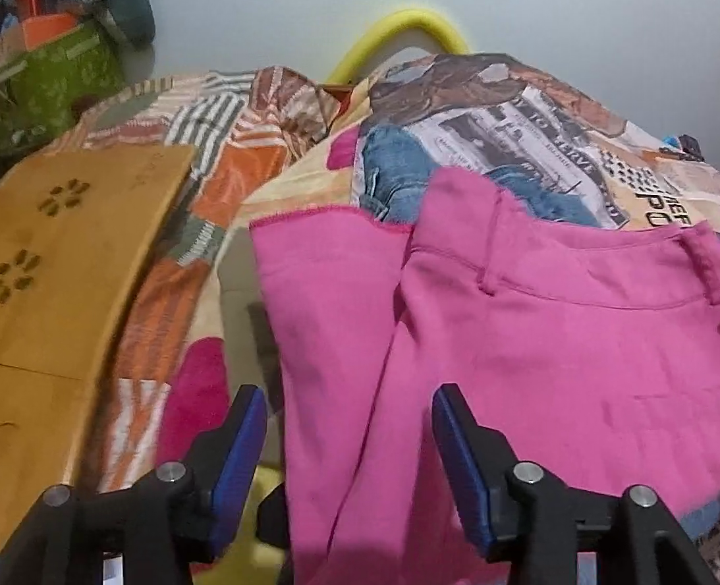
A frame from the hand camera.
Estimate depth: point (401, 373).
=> I'd say 0.137 metres.
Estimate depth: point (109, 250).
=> I'd say 0.350 metres.
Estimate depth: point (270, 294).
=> I'd say 0.164 metres.
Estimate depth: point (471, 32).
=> I'd say 1.081 metres.
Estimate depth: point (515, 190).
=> I'd say 0.272 metres.
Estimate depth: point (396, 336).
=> I'd say 0.147 metres.
